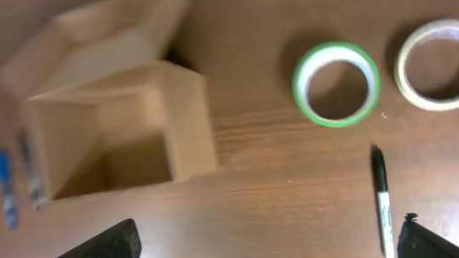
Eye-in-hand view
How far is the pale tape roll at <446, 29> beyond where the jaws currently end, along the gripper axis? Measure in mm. ~259 millimetres
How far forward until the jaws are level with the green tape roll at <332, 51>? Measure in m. ~0.253 metres
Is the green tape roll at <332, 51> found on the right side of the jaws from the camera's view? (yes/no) yes
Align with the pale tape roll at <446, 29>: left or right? right
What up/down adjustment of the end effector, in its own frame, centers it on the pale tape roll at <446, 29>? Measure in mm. up 47 millimetres
